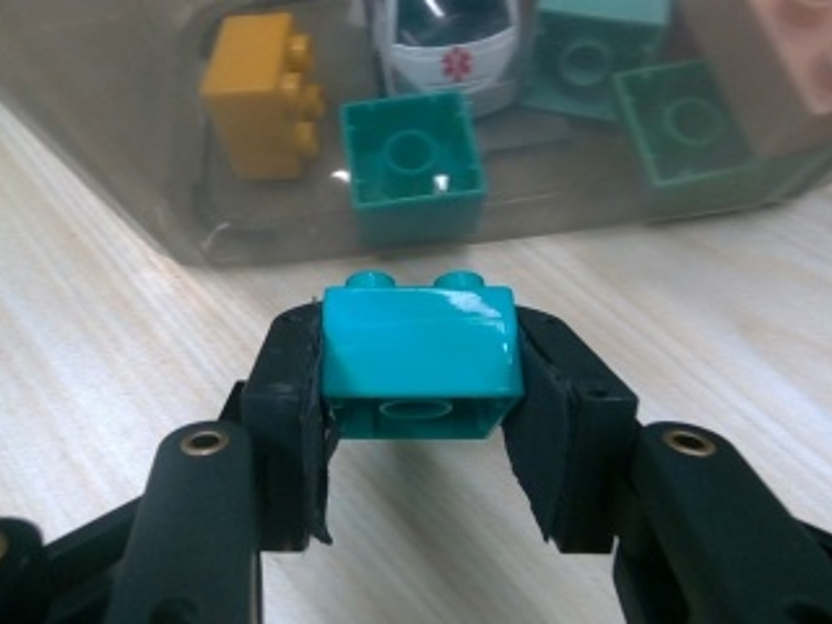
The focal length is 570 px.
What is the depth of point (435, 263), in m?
0.156
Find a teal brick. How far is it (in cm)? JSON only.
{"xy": [419, 347], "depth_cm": 8.5}
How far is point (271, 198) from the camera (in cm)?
14.8
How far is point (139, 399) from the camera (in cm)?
14.5
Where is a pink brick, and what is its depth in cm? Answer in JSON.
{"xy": [820, 53], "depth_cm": 11.3}
